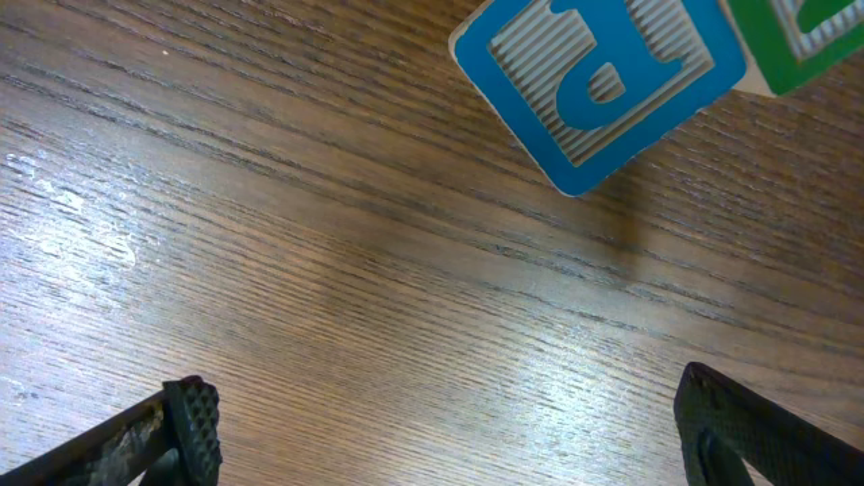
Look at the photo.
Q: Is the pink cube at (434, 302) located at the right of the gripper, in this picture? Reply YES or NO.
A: I can't answer that: there isn't a pink cube in the photo.
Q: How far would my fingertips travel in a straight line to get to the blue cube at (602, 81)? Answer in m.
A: It measures 0.070 metres.
